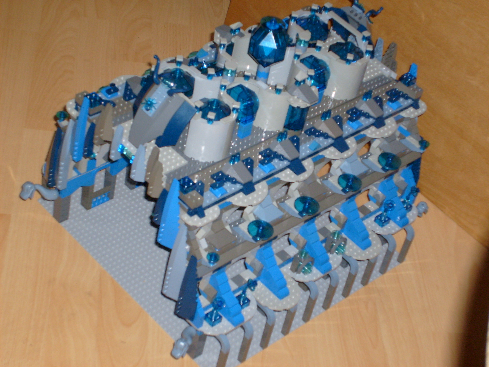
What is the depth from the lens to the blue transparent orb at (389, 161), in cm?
152.8
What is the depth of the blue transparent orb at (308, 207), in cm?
142.6
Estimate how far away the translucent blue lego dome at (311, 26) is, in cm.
152.9
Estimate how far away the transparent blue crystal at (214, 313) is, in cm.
139.4
